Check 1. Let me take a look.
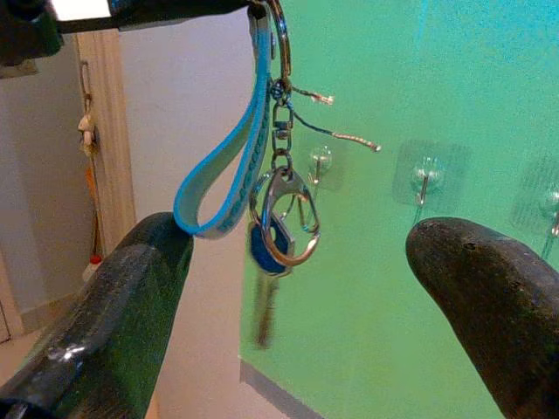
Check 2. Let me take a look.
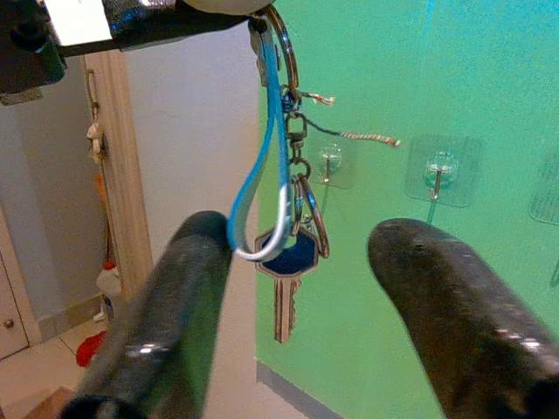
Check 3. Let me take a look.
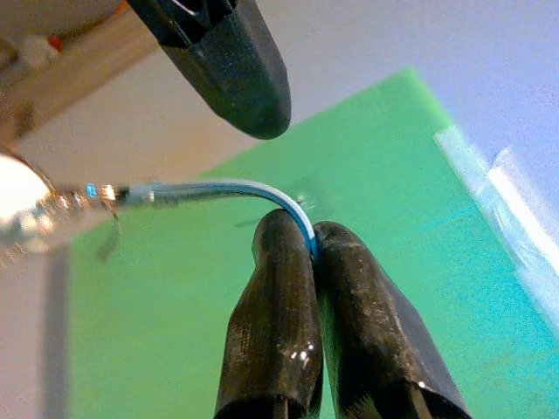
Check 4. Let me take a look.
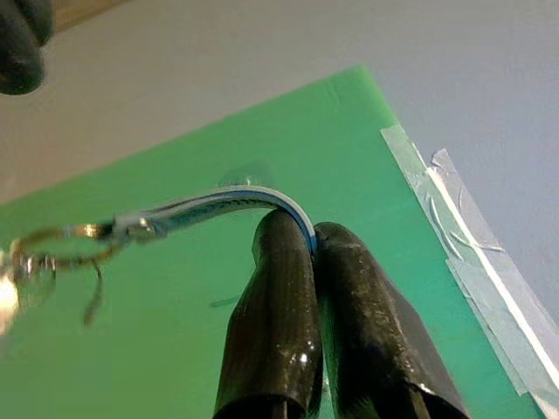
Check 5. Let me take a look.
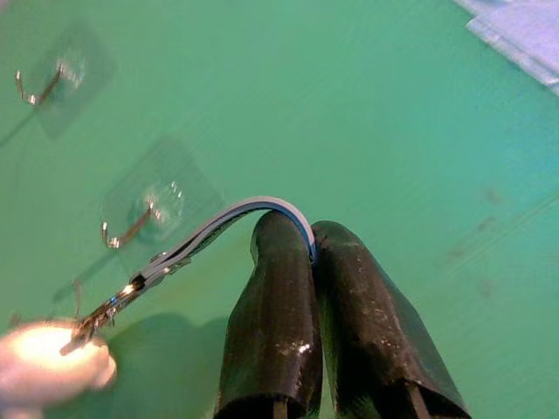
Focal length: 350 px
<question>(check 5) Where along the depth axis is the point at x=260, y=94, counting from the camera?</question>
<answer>14.7 cm.</answer>
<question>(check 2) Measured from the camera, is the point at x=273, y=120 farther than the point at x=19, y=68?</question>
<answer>Yes.</answer>
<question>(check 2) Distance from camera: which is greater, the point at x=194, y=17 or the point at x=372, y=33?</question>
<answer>The point at x=372, y=33.</answer>
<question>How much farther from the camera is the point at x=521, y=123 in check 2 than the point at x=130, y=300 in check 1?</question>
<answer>17.7 cm.</answer>
